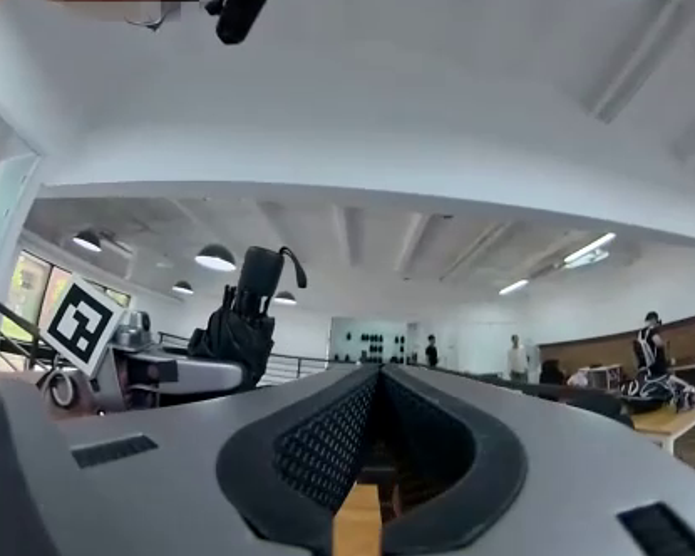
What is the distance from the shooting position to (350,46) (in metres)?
1.75

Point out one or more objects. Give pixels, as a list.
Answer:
- umbrella (245, 305)
- thin slit (374, 394)

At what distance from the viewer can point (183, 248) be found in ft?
20.83

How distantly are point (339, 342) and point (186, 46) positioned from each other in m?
7.44

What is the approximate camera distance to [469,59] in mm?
1588

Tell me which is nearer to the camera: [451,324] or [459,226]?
[459,226]

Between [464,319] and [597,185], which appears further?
[464,319]

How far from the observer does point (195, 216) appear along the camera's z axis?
15.706 feet

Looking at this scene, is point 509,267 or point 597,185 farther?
point 509,267

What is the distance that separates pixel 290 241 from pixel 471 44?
5.07 m

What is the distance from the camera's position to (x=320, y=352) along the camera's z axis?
22.850 feet

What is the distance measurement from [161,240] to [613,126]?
877.9 centimetres

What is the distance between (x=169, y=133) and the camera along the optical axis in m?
1.61

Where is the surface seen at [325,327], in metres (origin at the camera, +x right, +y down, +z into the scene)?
(-0.607, 1.358, 7.090)

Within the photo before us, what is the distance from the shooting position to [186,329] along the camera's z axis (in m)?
6.83

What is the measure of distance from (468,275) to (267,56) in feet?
20.50

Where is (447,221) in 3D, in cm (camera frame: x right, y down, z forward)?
(178.5, -98.0, 420.2)

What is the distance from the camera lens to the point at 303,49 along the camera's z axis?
1.77 meters
